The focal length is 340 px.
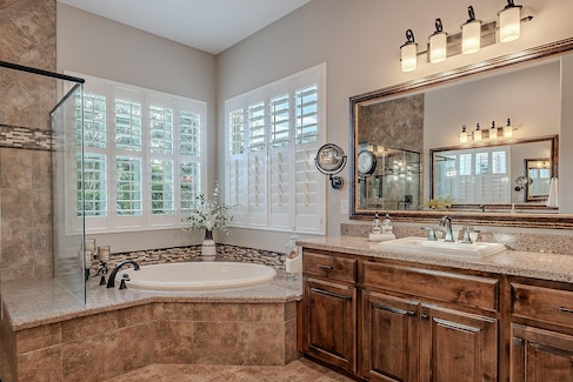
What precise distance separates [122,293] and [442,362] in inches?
88.3

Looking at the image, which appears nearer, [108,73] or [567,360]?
[567,360]

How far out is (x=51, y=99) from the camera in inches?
120

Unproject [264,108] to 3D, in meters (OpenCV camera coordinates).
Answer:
(-0.25, -0.89, 3.78)

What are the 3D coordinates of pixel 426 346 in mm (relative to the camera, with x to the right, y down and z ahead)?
(768, 860, 1888)

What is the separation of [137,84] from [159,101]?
0.29 meters

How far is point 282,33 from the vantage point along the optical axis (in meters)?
3.62

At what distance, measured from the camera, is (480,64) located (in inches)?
90.9

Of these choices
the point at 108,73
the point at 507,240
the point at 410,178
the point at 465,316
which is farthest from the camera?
the point at 108,73

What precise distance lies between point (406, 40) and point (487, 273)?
1.80 m

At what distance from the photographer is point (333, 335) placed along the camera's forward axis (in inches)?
92.2

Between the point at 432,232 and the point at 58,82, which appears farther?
the point at 58,82

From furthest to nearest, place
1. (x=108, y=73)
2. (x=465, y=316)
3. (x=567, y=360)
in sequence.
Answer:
1. (x=108, y=73)
2. (x=465, y=316)
3. (x=567, y=360)

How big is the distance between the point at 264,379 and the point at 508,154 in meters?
2.14

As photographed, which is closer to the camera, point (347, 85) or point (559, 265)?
point (559, 265)

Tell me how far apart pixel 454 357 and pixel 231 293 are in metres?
1.53

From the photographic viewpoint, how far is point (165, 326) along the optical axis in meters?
2.50

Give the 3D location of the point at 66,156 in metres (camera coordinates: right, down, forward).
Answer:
(-1.89, -0.29, 2.86)

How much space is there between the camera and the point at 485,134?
90.4 inches

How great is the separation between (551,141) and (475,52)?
0.72 metres

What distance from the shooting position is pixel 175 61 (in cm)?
405

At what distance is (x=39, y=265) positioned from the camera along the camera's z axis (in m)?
2.97

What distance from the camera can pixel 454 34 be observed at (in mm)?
2435
